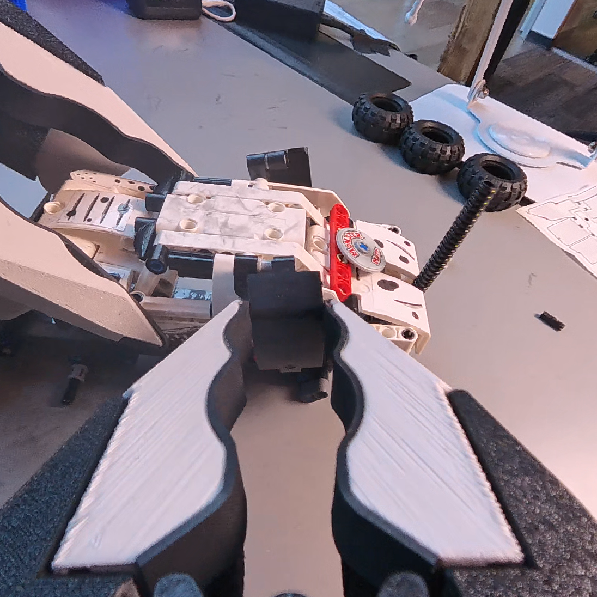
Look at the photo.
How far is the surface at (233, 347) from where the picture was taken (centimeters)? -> 11.4 centimeters
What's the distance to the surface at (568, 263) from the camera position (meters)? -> 0.354 meters
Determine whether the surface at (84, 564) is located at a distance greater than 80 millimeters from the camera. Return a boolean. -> false
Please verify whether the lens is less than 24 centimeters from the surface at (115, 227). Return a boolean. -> true
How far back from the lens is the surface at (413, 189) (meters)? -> 0.382 meters
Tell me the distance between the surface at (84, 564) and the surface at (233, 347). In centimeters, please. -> 6.3 centimeters
